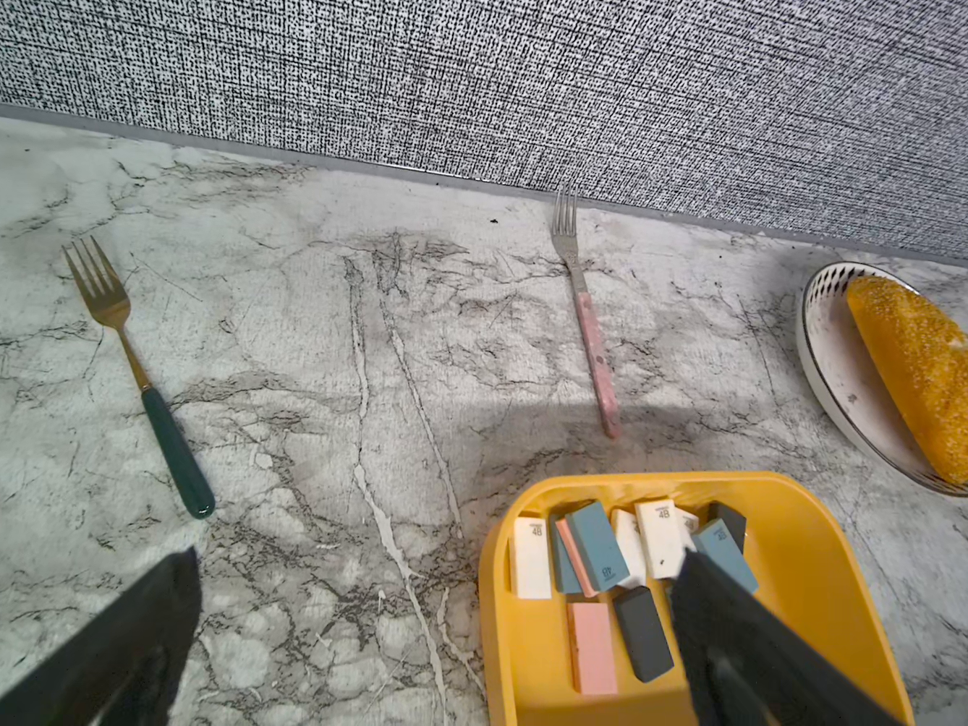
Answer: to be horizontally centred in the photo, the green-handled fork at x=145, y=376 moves right.
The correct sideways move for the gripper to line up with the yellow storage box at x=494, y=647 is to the right.
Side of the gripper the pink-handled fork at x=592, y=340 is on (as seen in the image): right
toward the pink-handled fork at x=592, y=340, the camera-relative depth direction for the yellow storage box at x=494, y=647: farther
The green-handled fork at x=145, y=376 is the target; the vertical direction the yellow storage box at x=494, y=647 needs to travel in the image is up.
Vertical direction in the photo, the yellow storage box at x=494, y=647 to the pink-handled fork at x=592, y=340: up.
